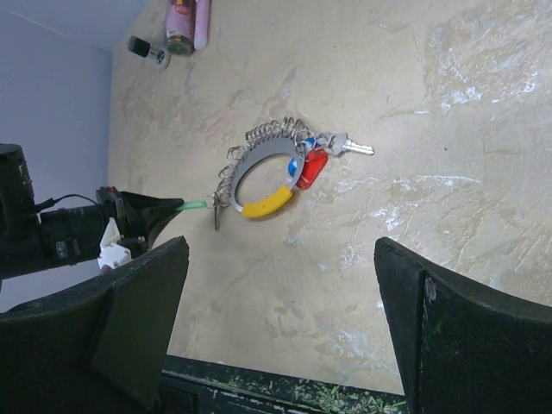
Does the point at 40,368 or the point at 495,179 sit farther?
the point at 495,179

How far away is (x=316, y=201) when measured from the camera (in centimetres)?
35.0

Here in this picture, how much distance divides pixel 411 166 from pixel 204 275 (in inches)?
12.40

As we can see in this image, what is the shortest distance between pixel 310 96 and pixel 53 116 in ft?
2.182

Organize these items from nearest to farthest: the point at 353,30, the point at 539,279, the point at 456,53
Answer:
1. the point at 539,279
2. the point at 456,53
3. the point at 353,30

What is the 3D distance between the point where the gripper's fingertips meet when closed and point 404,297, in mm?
57

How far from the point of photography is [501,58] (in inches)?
9.63

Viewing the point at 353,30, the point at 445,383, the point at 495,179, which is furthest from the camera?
the point at 353,30

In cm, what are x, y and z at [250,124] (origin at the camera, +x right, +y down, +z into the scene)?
(-4.0, -11.2, 43.6)

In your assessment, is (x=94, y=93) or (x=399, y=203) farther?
(x=94, y=93)

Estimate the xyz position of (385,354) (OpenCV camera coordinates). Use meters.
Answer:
(0.088, 0.120, 0.283)

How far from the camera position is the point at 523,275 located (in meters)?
0.223

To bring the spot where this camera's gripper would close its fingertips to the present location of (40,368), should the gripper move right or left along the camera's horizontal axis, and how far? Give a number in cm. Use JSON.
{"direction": "left", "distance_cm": 4.3}

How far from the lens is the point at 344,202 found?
0.326 metres

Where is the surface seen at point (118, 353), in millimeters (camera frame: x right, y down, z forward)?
(-43, 37, 89)

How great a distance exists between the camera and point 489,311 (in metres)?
0.070

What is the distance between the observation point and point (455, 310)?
82mm

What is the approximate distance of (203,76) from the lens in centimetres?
52.8

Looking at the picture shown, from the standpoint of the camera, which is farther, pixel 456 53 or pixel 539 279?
pixel 456 53

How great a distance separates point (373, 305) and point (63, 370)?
26.5 centimetres

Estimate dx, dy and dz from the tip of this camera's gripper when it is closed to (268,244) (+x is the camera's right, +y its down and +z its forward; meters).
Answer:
(-0.014, 0.022, 0.242)

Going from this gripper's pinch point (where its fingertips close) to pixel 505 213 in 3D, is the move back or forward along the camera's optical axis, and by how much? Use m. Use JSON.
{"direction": "forward", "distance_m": 0.084}

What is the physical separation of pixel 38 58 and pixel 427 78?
84.6 centimetres

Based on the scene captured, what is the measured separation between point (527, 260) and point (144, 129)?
2.117 feet

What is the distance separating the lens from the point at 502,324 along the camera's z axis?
64mm

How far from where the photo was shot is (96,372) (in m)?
0.078

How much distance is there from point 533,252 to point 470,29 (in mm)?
175
